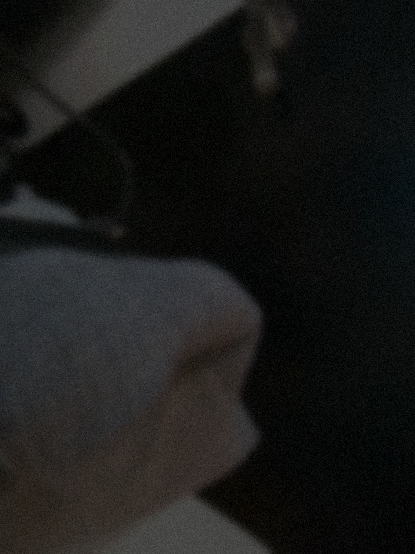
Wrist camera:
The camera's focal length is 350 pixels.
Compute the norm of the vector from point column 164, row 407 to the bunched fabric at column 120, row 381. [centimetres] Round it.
4
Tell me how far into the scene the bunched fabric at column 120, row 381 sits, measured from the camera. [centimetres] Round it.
6
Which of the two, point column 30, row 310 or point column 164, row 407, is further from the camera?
point column 164, row 407
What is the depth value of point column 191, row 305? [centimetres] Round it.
7
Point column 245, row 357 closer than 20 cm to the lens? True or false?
true
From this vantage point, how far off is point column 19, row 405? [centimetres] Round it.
5
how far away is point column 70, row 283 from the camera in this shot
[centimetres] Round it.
6
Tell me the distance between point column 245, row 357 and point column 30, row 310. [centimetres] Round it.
6
